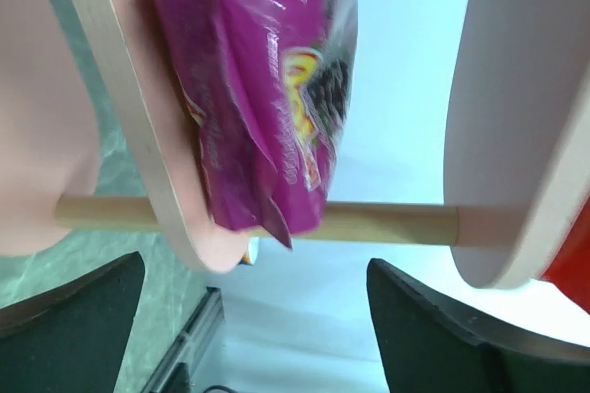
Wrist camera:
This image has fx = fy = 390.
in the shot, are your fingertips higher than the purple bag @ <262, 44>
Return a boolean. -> false
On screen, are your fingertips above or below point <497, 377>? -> above
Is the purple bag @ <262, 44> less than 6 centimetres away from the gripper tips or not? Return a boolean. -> false
